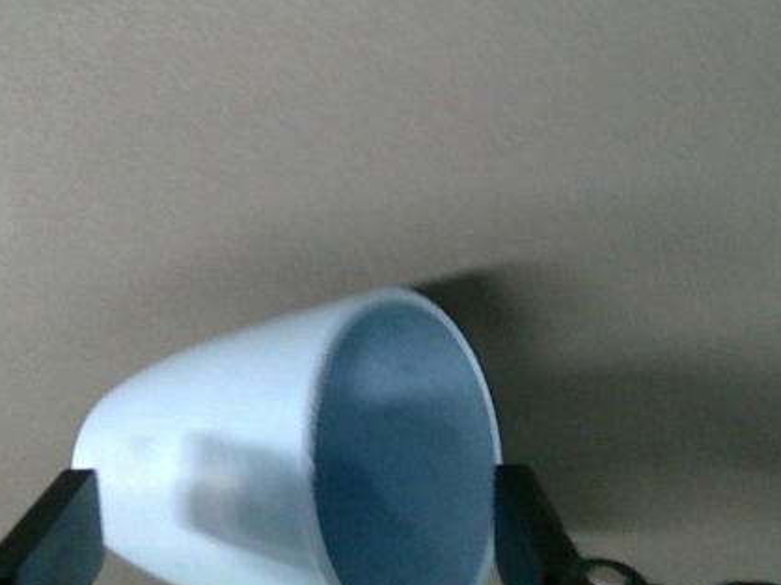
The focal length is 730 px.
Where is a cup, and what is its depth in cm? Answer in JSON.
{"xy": [295, 468], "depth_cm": 14.2}
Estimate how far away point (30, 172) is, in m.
0.254
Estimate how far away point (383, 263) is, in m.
0.200
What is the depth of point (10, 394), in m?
0.308
